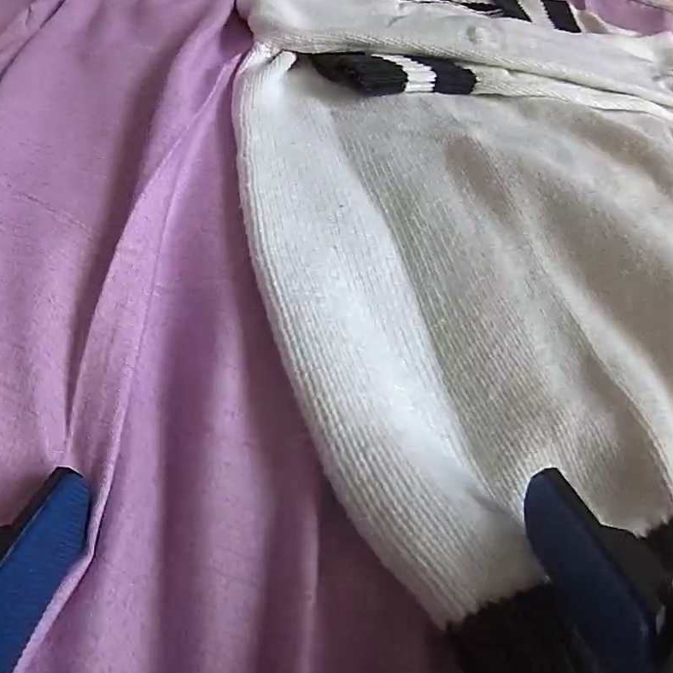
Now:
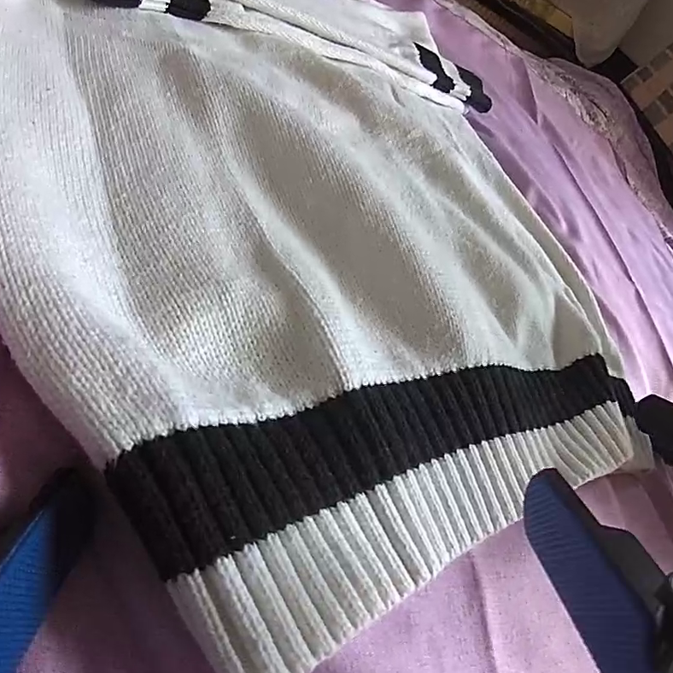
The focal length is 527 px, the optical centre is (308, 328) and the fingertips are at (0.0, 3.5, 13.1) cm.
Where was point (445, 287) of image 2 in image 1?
out of view
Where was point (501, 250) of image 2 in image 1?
out of view
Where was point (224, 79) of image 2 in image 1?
[516, 166]
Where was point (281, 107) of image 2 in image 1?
[581, 189]
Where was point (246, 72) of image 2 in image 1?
[535, 151]
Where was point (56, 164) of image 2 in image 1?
[368, 294]
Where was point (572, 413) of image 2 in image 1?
out of view
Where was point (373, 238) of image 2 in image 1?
out of view
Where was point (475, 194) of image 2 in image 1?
out of view
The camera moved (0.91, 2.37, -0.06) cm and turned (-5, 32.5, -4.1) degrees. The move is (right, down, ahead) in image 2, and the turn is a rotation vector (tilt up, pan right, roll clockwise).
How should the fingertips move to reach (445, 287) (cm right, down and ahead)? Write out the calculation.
Match in image 1: out of view, so can't triangulate
Estimated depth ≈ 18.6 cm
Right of the camera ≈ 5.0 cm
Down from the camera ≈ -1.5 cm
Offset = (right, down, depth) − fingertips = (5.0, -1.5, 18.6) − (0.0, 3.5, 13.1) = (5.0, -5.0, 5.5) cm
If I closed now, would that point be between the fingertips? no
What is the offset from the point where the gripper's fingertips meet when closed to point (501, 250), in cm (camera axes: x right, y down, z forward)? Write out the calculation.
Match in image 1: out of view, so can't triangulate
Estimated depth ≈ 23.8 cm
Right of the camera ≈ 9.2 cm
Down from the camera ≈ -3.7 cm
Offset = (right, down, depth) − fingertips = (9.2, -3.7, 23.8) − (0.0, 3.5, 13.1) = (9.2, -7.2, 10.7) cm
If I closed now, would that point be between the fingertips? no
